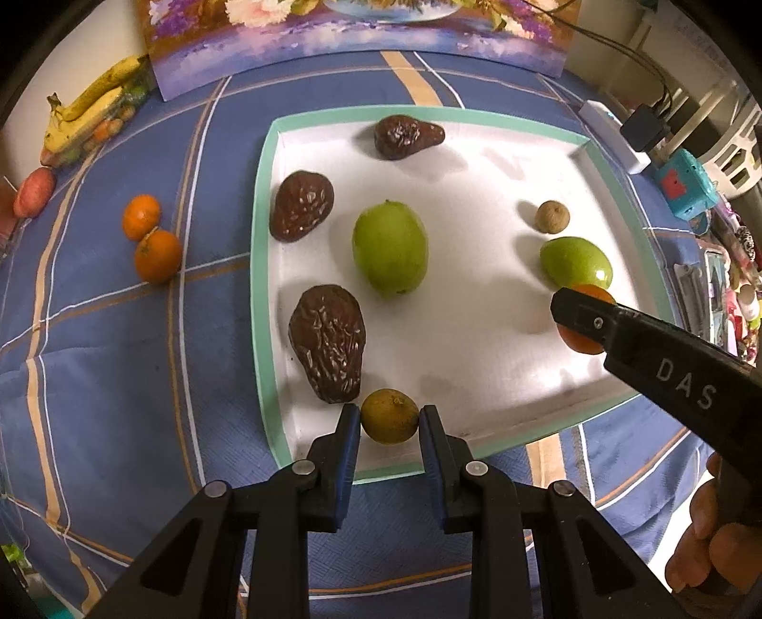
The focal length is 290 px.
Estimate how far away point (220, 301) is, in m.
0.16
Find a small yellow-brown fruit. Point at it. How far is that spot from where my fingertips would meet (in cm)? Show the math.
Where the fingertips would meet: pixel (384, 410), depth ~ 13.1 cm
Small yellow-brown fruit: pixel (389, 414), depth ~ 11.8 cm
Ahead = object depth - fingertip depth = 11.8 - 13.1 = -1.3 cm
Right of the fingertips ~ 0.2 cm
Down from the fingertips ~ -0.2 cm
Total distance = sqrt(ahead**2 + right**2 + down**2) = sqrt((-1.3)**2 + 0.2**2 + (-0.2)**2) = 1.3 cm
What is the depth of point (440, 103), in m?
0.20
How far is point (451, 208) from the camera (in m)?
0.18
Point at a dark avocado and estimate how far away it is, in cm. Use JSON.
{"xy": [329, 343], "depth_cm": 12.8}
